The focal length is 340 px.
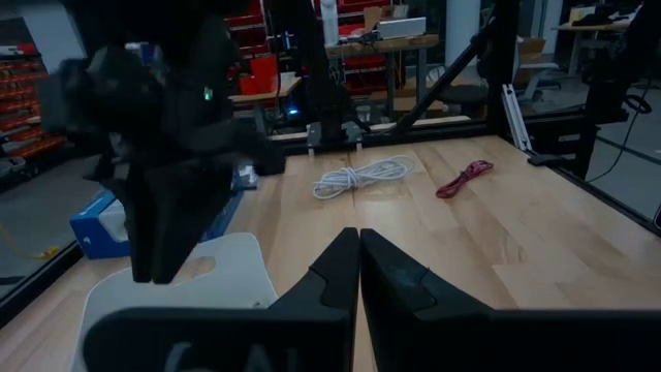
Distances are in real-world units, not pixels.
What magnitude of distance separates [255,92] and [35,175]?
10.121 feet

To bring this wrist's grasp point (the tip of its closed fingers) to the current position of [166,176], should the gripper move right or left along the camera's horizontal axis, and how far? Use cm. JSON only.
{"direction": "left", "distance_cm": 12.0}

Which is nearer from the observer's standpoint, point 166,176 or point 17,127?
point 166,176

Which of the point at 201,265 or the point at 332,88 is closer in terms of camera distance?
the point at 201,265

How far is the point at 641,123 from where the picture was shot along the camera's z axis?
2869mm

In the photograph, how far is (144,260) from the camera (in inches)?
8.99

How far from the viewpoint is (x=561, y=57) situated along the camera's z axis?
4823 mm

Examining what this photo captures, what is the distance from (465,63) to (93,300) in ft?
2.38

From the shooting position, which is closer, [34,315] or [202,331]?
[202,331]

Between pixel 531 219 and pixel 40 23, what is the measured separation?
208.60 inches

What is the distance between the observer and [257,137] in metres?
0.20

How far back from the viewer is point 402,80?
3558 mm

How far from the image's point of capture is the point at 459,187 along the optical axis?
0.53 meters

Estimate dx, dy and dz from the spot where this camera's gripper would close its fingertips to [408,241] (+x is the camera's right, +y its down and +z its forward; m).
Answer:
(0.085, 0.046, 0.310)

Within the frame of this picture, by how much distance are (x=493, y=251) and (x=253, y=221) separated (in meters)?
0.33

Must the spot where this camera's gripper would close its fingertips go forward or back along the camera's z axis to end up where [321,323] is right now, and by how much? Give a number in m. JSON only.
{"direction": "back", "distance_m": 0.075}

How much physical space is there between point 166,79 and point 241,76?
6.722 feet

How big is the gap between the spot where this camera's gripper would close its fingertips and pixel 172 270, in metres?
0.18

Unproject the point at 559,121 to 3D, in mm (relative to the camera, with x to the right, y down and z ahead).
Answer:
(500, -149, 732)

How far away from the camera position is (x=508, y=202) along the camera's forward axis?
48.2 centimetres

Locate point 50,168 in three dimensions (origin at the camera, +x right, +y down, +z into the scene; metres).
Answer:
(-3.179, -0.226, 3.714)

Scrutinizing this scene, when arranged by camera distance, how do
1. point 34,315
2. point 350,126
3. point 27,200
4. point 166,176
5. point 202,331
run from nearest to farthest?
1. point 202,331
2. point 166,176
3. point 34,315
4. point 350,126
5. point 27,200

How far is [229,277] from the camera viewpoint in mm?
319

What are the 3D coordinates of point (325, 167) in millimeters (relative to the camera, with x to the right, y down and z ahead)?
(-14, -42, 672)

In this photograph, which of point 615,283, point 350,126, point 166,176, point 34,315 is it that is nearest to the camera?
point 166,176

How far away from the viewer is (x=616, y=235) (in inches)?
15.29

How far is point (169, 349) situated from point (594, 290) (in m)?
0.40
